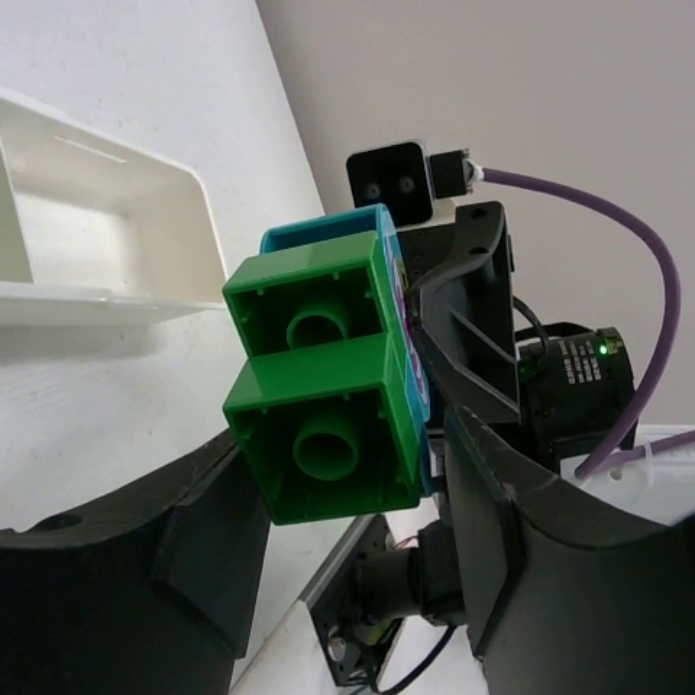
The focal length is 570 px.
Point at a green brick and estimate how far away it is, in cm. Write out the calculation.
Position in the image: (320, 419)
Edge pixels: (306, 348), (338, 516)
Span in the image = √((338 − 306)² + (516 − 348)²) = 171 px
Real span ≈ 3.7 cm
Depth = focal length × real span ÷ span in the image = 570 × 3.7 ÷ 171 = 12.3 cm
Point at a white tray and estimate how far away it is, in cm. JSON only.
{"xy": [60, 225], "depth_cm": 33.1}
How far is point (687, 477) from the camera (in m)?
0.350
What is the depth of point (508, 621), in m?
0.077
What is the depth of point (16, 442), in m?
0.273
